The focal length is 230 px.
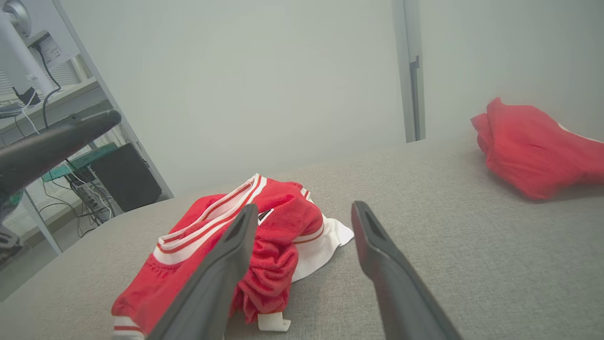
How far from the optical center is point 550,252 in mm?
193

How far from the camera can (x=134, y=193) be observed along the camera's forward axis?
158.0cm

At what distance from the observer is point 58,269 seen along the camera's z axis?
1.440ft

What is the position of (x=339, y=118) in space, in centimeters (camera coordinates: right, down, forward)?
(12.1, -22.9, 75.4)

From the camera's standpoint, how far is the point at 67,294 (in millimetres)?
348

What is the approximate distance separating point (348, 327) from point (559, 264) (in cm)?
18.1

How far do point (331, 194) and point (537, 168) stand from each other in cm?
24.0

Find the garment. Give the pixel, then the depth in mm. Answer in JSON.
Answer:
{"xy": [278, 222], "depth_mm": 196}

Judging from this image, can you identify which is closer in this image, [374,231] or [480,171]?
[374,231]

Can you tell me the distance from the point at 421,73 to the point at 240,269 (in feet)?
2.557

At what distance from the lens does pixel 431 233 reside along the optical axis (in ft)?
0.810

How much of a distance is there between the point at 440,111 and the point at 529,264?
64.5 centimetres

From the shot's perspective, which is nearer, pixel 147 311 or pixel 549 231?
pixel 147 311

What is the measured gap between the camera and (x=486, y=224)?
9.34 inches

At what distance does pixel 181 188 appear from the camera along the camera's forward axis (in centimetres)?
96.0

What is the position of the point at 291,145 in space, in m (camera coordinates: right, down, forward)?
(-0.036, -0.153, 0.816)

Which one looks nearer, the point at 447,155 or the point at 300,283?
the point at 300,283

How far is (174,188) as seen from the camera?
37.98 inches
